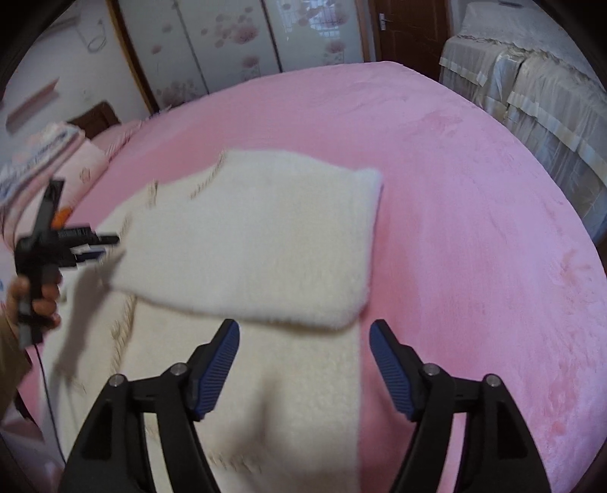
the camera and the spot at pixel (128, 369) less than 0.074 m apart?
No
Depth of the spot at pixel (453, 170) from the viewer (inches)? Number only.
10.1
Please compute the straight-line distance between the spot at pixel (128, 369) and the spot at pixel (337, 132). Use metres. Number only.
0.468
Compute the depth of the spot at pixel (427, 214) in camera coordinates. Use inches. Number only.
8.8
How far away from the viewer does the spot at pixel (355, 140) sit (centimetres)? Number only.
33.9
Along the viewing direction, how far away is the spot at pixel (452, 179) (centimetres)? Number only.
24.8
